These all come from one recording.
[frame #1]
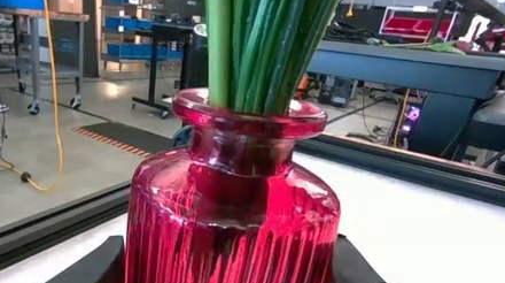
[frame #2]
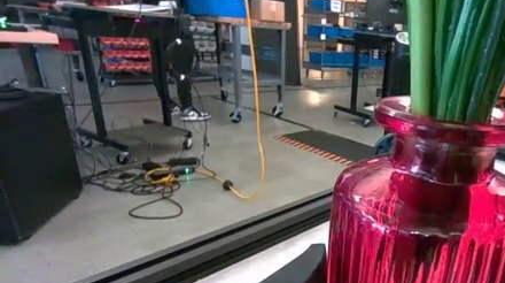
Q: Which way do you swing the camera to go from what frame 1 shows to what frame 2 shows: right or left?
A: Left.
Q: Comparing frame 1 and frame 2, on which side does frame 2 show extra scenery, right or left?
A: Left.
